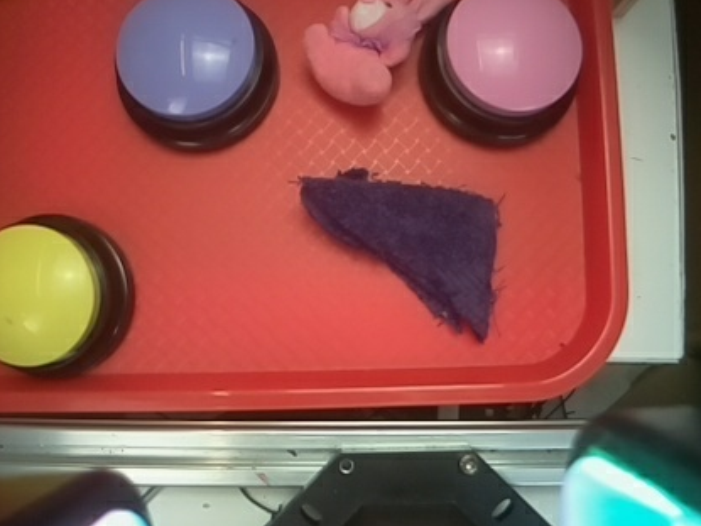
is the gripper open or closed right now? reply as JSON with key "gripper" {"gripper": "open"}
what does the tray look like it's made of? It looks like it's made of moulded plastic.
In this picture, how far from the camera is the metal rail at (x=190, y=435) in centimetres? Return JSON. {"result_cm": 28.2}
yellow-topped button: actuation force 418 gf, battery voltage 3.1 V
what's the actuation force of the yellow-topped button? The yellow-topped button's actuation force is 418 gf.
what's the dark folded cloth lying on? the red tray
